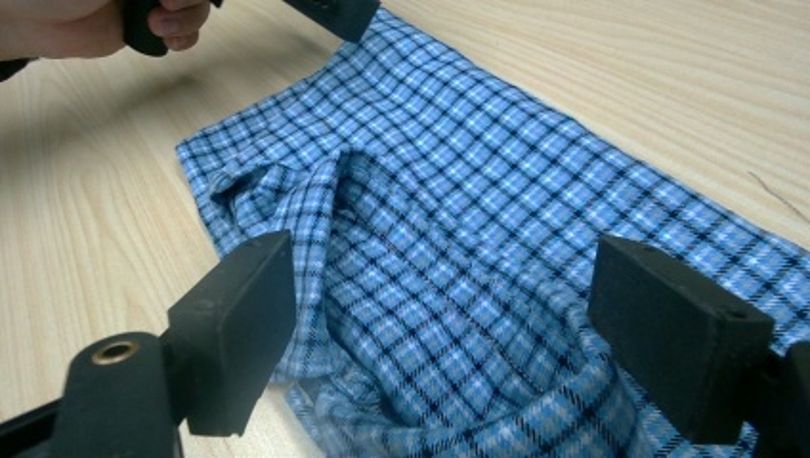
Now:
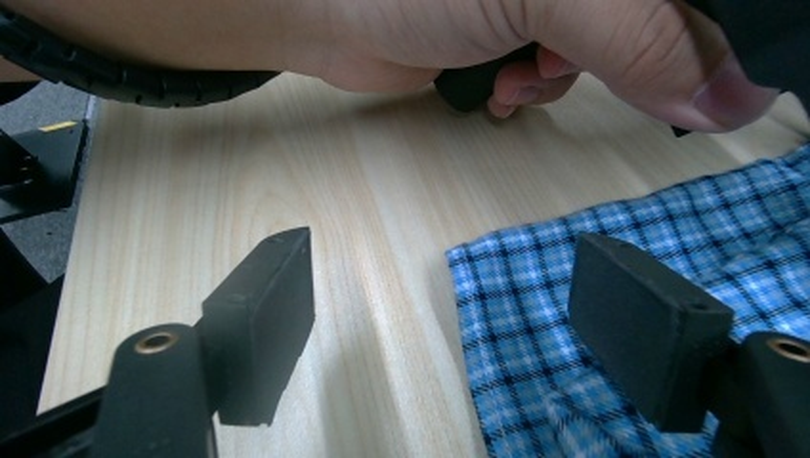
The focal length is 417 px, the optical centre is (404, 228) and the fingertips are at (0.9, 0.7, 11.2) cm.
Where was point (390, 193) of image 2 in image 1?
[154, 136]
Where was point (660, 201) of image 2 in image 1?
[292, 93]
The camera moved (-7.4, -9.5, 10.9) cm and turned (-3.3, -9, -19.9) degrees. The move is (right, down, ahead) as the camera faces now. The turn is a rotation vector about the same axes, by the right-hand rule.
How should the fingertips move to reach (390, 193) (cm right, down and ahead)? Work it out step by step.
In image 1: (154, 136)
Lens distortion: small
Without the rotation = (154, 136) rotated by (3.3, 9, 19.9) degrees = (278, 53)
Shift in y = 53 - 193 = -140 px
Pixels from centre = 53 - 228 = -175 px
Depth = (focal length * move down - pixels from centre * move ahead) / shift = (417 * (-9.5) - (-175) * 10.9) / (-140) = (-3961.5 - (-1907.5)) / (-140) = -2054 / (-140) = 14.7 cm
Right of the camera = (x - centre x) * depth / focal length = (390 - 404) * 14.7 / 417 = -0.5 cm
Down from the camera = (y - centre y) * depth / focal length = (193 - 228) * 14.7 / 417 = -1.2 cm
From the fingertips = (right, down, depth) - fingertips = (-0.5, -1.2, 14.7) - (0.9, 0.7, 11.2) = (-1.4, -1.9, 3.5) cm
Is that point where the fingertips would close? no
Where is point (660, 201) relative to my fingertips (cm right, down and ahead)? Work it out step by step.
In image 1: (292, 93)
Lens distortion: small
Without the rotation = (292, 93) rotated by (3.3, 9, 19.9) degrees = (413, 50)
Shift in x = 413 - 660 = -247 px
Pixels from centre = 413 - 404 = 9 px
Depth = (focal length * move right - pixels from centre * move ahead) / shift = (417 * (-7.4) - 9 * 10.9) / (-247) = (-3085.8 - 98.1) / (-247) = -3183.9 / (-247) = 12.9 cm
Right of the camera = (x - centre x) * depth / focal length = (660 - 404) * 12.9 / 417 = 7.9 cm
Down from the camera = (y - centre y) * depth / focal length = (201 - 228) * 12.9 / 417 = -0.8 cm
From the fingertips = (right, down, depth) - fingertips = (7.9, -0.8, 12.9) - (0.9, 0.7, 11.2) = (7.0, -1.5, 1.7) cm
Is that point where the fingertips would close? no
